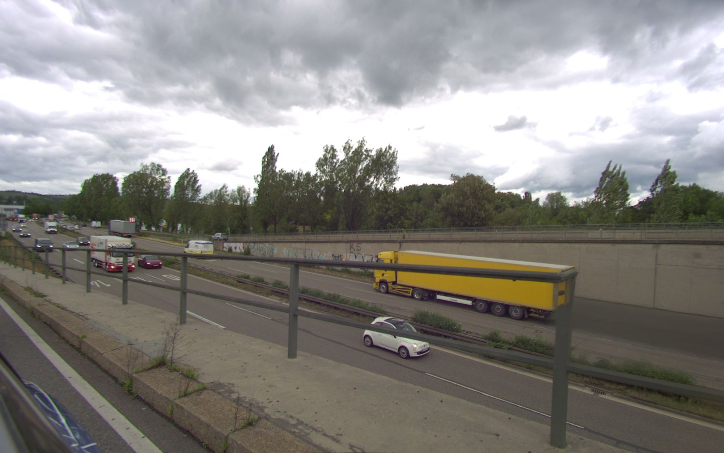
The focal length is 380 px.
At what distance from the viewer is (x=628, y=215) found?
135ft

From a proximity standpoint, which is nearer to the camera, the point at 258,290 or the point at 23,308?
the point at 23,308

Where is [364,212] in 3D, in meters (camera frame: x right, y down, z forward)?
(1.31, -2.08, 62.79)

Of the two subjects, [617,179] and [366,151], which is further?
[366,151]

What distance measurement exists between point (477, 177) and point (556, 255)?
1894 centimetres

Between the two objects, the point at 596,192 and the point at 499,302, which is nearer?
the point at 499,302

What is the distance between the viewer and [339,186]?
214 feet

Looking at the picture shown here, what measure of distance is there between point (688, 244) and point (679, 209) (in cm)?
1165

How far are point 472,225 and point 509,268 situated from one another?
59.6 ft

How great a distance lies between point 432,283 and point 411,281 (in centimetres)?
214

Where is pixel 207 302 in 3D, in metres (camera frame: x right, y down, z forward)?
(-11.46, 5.78, 29.01)

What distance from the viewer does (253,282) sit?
33896mm

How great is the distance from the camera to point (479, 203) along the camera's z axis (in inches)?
1793

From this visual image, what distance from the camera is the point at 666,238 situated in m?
31.0

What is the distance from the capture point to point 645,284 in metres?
26.8

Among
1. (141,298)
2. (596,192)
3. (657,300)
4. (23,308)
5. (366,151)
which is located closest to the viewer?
(23,308)

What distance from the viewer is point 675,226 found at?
34.2 m

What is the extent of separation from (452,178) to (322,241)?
18639 millimetres

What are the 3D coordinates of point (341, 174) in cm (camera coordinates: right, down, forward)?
(-267, -865, 6679)

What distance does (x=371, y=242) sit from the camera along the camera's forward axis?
1712 inches

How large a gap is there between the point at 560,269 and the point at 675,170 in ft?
69.2

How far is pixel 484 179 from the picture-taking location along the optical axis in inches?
1824

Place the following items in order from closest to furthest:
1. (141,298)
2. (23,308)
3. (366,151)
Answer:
(23,308)
(141,298)
(366,151)
